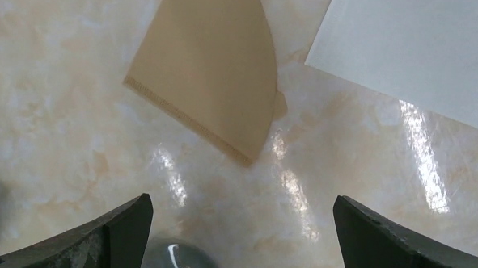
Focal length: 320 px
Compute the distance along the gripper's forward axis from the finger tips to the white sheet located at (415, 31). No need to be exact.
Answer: 95 millimeters or so.
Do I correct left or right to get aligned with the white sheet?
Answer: I'm going with right.
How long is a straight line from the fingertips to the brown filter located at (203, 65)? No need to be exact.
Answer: Around 114 millimeters to the brown filter located at (203, 65).
